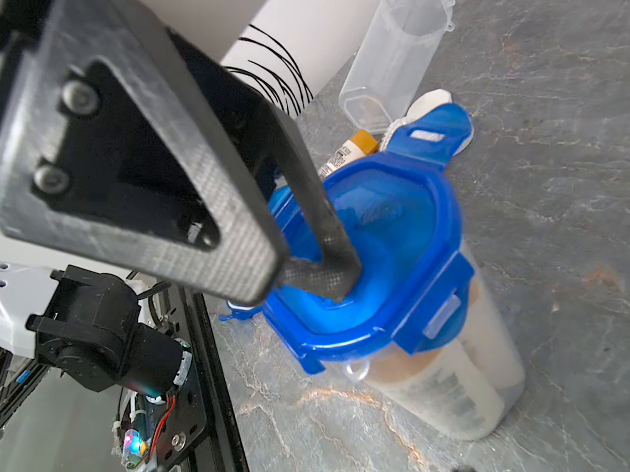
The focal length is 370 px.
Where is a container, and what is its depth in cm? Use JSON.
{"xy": [411, 21], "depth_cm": 41.2}
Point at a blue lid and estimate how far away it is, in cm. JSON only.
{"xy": [392, 196], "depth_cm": 14.2}
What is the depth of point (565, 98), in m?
0.295
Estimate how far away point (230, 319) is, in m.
0.419
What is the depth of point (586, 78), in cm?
29.2
